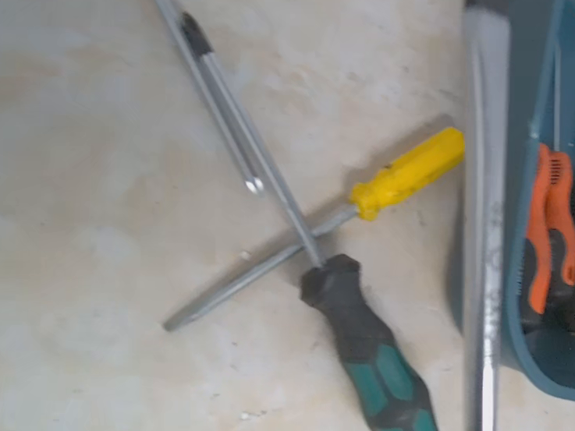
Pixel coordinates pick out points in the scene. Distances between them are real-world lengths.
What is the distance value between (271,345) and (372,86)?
0.125 m

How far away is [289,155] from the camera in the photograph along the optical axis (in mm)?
249

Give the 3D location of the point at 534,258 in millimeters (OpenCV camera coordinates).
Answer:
(130, 20, 256)

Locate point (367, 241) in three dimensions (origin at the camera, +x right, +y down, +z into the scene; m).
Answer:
(0.040, 0.012, 0.259)

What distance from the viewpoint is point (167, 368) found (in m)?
0.225

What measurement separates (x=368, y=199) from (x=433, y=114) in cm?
6.6

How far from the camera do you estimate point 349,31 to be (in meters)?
0.262

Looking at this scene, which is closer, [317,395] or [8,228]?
[8,228]

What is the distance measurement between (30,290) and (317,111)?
0.127 m

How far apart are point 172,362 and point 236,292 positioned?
1.38 inches

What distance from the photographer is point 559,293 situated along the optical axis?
10.53 inches

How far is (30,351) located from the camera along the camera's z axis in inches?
8.36

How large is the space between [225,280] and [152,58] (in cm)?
8.3

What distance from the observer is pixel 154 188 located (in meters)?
0.230

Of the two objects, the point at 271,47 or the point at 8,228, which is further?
the point at 271,47

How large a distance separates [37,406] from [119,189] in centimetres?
7.6

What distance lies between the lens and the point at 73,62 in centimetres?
22.5

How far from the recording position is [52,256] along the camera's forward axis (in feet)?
0.712

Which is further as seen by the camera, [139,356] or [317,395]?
[317,395]

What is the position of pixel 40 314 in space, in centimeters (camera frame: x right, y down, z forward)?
(-8.0, 3.4, 21.4)

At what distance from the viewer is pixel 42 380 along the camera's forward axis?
0.213 m
